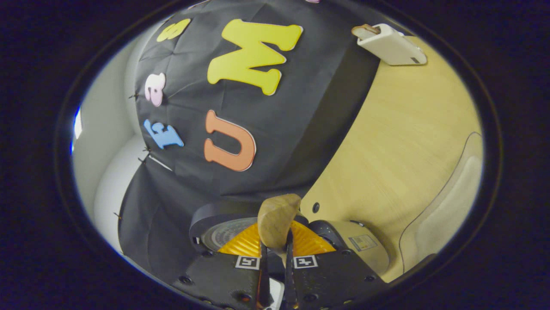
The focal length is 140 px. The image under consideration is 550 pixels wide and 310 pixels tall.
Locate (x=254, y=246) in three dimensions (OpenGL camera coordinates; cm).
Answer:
(-1.3, -6.4, -8.6)

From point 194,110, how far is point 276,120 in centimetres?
43.7

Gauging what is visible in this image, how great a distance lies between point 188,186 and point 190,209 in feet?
0.731

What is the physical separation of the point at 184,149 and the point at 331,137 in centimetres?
87.6

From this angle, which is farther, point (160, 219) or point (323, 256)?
point (160, 219)

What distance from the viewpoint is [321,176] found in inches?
25.82

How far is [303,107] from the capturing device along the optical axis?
19.82 inches

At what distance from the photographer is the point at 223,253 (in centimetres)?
6.8

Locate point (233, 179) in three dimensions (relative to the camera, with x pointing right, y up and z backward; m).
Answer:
(-0.262, -0.084, -0.892)

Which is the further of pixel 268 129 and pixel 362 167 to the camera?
pixel 268 129

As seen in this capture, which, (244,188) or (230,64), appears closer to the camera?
(230,64)

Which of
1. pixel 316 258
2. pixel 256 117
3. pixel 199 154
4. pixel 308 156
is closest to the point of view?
pixel 316 258

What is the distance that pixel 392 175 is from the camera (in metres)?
0.275

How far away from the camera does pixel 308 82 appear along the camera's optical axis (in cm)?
42.4

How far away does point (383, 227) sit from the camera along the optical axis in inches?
9.32

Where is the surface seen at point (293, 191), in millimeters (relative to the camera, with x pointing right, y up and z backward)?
(132, -172, -901)

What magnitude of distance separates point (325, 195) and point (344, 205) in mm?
138

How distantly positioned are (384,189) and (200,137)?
865mm

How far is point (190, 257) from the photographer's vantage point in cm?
66.1

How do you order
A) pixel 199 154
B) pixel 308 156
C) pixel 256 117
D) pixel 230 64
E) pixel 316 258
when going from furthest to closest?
pixel 199 154 > pixel 308 156 > pixel 256 117 > pixel 230 64 > pixel 316 258

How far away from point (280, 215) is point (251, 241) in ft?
0.108

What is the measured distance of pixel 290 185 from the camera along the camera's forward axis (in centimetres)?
85.7

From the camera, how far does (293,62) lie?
0.373m
